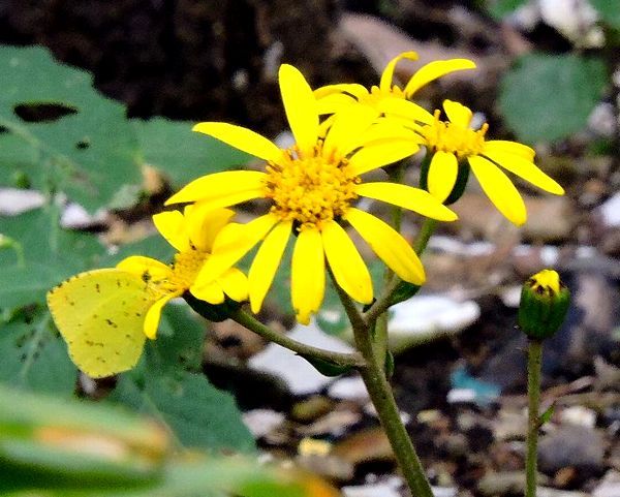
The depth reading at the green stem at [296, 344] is 311 mm.
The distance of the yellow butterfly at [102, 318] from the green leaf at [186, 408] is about 59 mm.
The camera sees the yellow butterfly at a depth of 332 mm.
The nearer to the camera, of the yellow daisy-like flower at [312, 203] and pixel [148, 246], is the yellow daisy-like flower at [312, 203].
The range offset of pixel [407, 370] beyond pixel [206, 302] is 227 mm.
